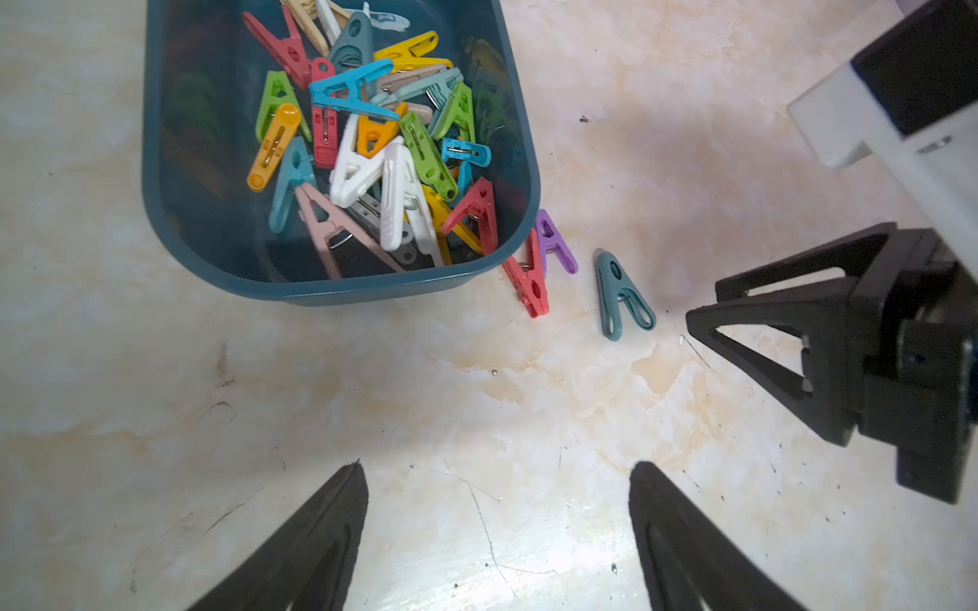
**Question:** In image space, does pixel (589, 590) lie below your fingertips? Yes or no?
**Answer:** Yes

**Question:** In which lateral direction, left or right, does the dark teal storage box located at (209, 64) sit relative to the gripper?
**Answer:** left

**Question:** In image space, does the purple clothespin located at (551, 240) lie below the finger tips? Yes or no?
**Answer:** No

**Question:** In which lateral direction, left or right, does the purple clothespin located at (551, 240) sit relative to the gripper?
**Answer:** right

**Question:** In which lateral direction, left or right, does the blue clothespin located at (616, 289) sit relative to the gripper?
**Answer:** right

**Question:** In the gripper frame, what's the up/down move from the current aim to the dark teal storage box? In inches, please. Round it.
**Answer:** up by 4

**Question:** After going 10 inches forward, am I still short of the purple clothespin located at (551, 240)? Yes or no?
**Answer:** No

